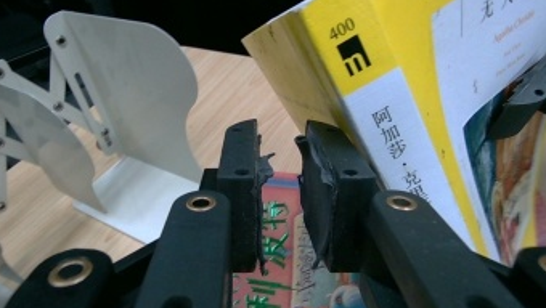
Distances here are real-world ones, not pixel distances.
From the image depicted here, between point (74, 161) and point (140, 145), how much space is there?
0.11 m

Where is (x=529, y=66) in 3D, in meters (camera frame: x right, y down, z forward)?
(0.109, -0.037, 0.153)

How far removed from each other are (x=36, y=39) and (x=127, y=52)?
49.15 inches

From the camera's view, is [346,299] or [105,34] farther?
[105,34]

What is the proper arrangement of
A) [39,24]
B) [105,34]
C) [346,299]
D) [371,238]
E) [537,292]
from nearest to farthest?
[537,292]
[371,238]
[346,299]
[105,34]
[39,24]

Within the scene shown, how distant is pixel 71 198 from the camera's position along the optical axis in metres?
0.36

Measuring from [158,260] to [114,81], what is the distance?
0.998 feet

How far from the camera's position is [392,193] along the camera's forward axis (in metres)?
0.08

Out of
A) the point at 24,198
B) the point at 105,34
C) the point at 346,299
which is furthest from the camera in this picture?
the point at 24,198

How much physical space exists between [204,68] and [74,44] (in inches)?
10.26

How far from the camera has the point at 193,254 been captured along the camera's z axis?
0.06 metres

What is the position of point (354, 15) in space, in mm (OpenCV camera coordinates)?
(21, -37, 94)

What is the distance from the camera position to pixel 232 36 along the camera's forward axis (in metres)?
1.35

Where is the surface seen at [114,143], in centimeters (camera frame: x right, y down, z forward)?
(-18.0, -1.2, 38.9)

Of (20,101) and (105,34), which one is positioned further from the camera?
(105,34)

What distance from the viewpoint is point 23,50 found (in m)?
1.18

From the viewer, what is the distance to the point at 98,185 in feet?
1.22

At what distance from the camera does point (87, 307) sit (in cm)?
5.1

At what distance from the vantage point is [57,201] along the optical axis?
359 mm

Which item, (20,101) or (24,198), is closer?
(20,101)

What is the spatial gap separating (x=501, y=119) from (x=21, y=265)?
375 mm

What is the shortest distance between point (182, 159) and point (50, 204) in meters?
0.15

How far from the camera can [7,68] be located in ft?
0.89
